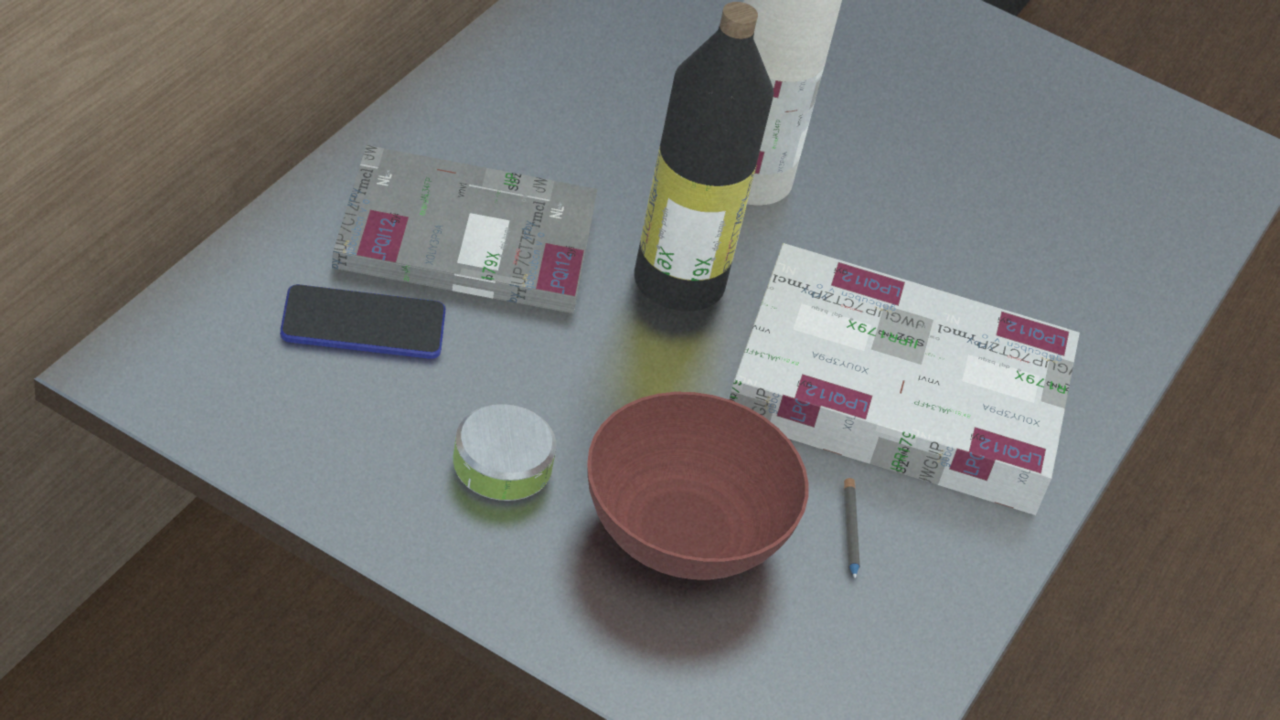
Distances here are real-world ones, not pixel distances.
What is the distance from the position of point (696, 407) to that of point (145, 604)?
35.24 inches

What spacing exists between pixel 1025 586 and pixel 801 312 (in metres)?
0.319

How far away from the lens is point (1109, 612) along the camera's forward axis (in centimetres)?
268.4

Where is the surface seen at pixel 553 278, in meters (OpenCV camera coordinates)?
(-0.079, -0.075, 2.000)

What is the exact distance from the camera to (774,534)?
181.3 cm

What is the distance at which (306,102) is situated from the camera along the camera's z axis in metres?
2.365

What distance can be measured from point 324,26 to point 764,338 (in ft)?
2.203

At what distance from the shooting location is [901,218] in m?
2.166

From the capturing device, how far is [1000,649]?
1803 mm

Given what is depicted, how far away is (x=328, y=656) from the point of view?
246.2cm

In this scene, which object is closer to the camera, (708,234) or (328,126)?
(708,234)

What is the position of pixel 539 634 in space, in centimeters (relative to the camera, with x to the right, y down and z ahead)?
(-8.0, 21.9, 174.2)

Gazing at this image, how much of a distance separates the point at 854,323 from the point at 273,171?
2.407 feet

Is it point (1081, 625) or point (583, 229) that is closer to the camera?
point (583, 229)

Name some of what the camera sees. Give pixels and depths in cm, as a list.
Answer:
- pen (851, 525): 186.0 cm
- bottle (705, 166): 190.2 cm

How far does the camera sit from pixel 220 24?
2.130 metres

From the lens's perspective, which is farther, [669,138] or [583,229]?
[583,229]

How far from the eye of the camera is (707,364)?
1.983m
